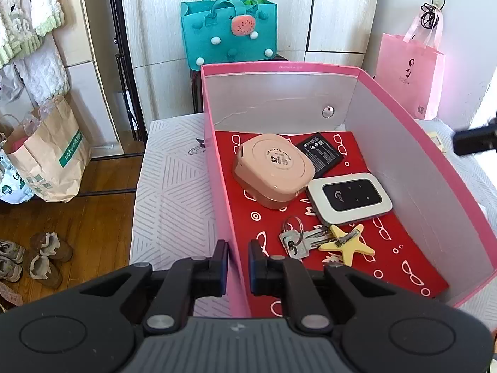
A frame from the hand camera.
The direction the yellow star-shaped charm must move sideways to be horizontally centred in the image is left.
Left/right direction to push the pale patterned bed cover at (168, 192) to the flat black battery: right.
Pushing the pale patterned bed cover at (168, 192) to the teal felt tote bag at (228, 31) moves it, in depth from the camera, farther
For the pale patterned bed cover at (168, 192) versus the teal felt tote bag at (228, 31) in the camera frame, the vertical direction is down.
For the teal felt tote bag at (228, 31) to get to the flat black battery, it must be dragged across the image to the right.
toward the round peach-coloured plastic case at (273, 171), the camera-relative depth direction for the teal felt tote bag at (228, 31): closer
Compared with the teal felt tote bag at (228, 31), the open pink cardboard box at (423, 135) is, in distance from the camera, closer.
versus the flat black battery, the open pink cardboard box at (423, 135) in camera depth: closer
